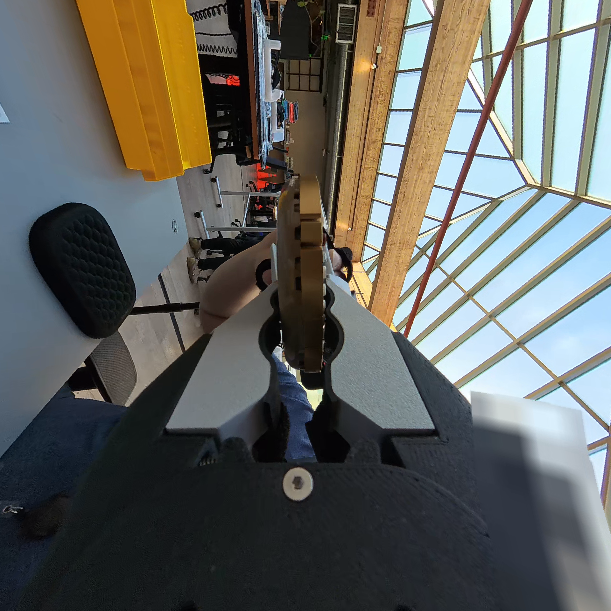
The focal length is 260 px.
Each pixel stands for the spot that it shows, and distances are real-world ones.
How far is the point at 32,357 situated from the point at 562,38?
682.7 cm

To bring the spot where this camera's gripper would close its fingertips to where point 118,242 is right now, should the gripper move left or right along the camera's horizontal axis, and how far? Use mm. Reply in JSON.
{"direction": "left", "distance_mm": 316}

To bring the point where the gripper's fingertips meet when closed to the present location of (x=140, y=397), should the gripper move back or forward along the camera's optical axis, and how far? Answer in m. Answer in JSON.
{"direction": "back", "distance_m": 0.081}

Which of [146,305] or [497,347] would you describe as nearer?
[146,305]

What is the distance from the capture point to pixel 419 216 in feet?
15.02

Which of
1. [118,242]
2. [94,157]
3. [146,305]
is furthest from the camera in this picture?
[146,305]

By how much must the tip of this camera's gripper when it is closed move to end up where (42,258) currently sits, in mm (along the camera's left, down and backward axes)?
(296, -38, -136)

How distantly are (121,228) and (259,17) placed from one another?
1.60 m

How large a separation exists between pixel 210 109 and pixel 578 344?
5.72m

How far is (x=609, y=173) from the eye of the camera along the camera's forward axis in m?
4.01

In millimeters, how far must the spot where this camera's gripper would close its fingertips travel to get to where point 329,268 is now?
52

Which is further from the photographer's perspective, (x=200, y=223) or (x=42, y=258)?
(x=200, y=223)

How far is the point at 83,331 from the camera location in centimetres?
35.7

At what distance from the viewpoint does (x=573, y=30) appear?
3632mm

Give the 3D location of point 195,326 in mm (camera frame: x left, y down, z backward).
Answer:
(1196, 227, -2797)

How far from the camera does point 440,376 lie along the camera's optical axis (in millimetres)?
77

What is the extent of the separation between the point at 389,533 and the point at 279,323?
77 mm

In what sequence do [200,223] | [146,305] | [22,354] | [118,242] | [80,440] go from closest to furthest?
[22,354] < [80,440] < [118,242] < [146,305] < [200,223]

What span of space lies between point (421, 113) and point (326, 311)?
4.82 m

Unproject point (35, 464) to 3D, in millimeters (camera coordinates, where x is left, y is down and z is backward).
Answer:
(282, 166, -268)

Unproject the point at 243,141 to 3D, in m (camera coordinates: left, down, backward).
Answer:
(0.398, -1.048, -1.641)

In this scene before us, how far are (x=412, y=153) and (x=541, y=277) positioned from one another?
3318 millimetres

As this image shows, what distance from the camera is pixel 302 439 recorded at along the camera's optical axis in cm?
37.1

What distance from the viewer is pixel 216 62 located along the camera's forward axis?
134.1 cm

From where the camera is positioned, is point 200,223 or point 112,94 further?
point 200,223

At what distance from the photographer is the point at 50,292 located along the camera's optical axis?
0.31 metres

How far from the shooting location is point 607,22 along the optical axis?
3.29 meters
